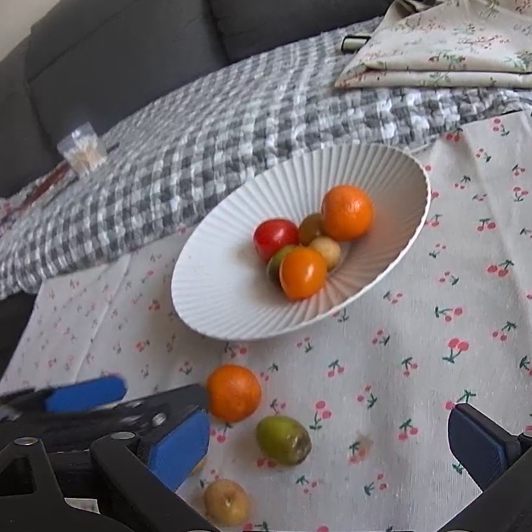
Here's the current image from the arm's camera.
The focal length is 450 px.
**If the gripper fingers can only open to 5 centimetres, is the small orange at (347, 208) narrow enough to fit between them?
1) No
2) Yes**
2)

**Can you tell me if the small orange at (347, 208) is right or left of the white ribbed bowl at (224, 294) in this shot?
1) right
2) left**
1)

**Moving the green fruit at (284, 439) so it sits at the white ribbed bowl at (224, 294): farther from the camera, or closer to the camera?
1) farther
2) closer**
1)

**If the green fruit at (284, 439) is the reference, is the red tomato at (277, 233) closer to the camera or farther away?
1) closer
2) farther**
2)

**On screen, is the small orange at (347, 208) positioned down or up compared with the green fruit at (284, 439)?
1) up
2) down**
1)

